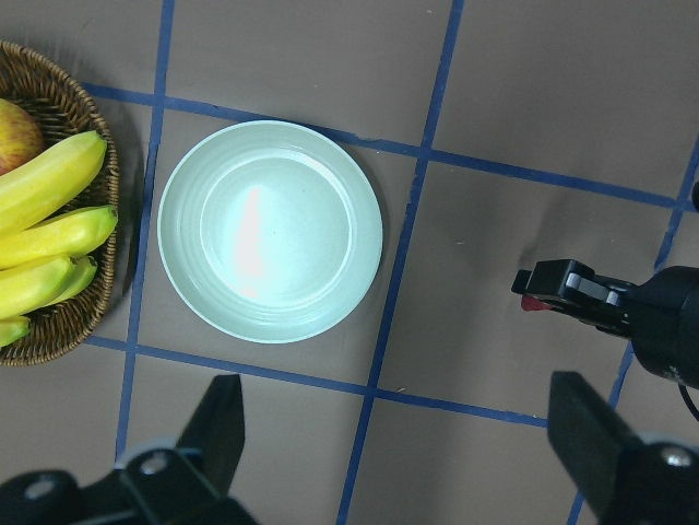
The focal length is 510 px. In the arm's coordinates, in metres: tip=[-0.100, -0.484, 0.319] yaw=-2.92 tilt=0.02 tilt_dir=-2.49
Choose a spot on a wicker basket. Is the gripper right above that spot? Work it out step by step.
Wicker basket: at (33, 81)
Where the gripper would land: (374, 237)
Offset right in the picture ≈ -0.285 m
Offset up in the picture ≈ 0.137 m
Picture right, in the arm's axes = (cos(yaw), sin(yaw)) = (cos(-2.92), sin(-2.92)) = (-0.976, -0.220)
Picture up, in the arm's axes = (-sin(yaw), cos(yaw)) = (0.220, -0.976)
Move = offset right · picture right + offset up · picture up = -0.285 · (-0.976, -0.220) + 0.137 · (0.220, -0.976) = (0.308, -0.071) m
New position = tip + move = (-0.100, -0.484) + (0.308, -0.071) = (0.208, -0.555) m
Length of the move = √(0.308² + (-0.071)²) = 0.316 m
Lined up (within 0.02 m)? 0.316 ≥ 0.02, so no
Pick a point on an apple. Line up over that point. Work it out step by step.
Apple: at (20, 131)
Where the gripper would land: (374, 237)
Offset right in the picture ≈ -0.277 m
Offset up in the picture ≈ 0.093 m
Picture right, in the arm's axes = (cos(yaw), sin(yaw)) = (cos(-2.92), sin(-2.92)) = (-0.976, -0.220)
Picture up, in the arm's axes = (-sin(yaw), cos(yaw)) = (0.220, -0.976)
Move = offset right · picture right + offset up · picture up = -0.277 · (-0.976, -0.220) + 0.093 · (0.220, -0.976) = (0.291, -0.030) m
New position = tip + move = (-0.100, -0.484) + (0.291, -0.030) = (0.191, -0.514) m
Length of the move = √(0.291² + (-0.030)²) = 0.293 m
Already lined up (within 0.02 m)? 0.293 ≥ 0.02, so no
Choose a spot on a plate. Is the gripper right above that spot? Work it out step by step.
Plate: at (270, 232)
Where the gripper would land: (374, 237)
Offset right in the picture ≈ -0.093 m
Offset up in the picture ≈ 0.004 m
Picture right, in the arm's axes = (cos(yaw), sin(yaw)) = (cos(-2.92), sin(-2.92)) = (-0.976, -0.220)
Picture up, in the arm's axes = (-sin(yaw), cos(yaw)) = (0.220, -0.976)
Move = offset right · picture right + offset up · picture up = -0.093 · (-0.976, -0.220) + 0.004 · (0.220, -0.976) = (0.092, 0.017) m
New position = tip + move = (-0.100, -0.484) + (0.092, 0.017) = (-0.008, -0.467) m
Length of the move = √(0.092² + 0.017²) = 0.094 m
Lined up (within 0.02 m)? 0.094 ≥ 0.02, so no
